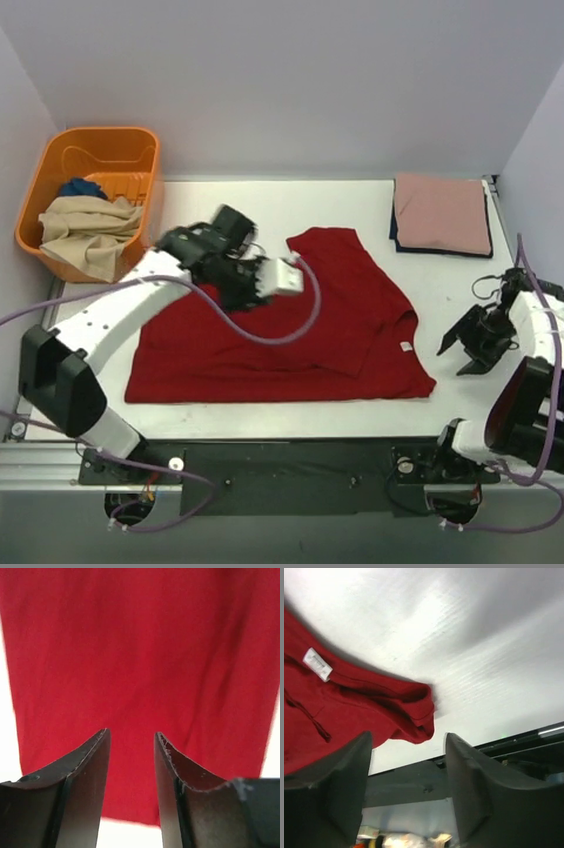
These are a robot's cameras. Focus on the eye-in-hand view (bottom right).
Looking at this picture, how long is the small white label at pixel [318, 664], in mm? 24 millimetres.
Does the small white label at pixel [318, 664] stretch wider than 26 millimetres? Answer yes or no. No.
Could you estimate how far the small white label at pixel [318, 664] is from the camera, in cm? 18.5 centimetres.
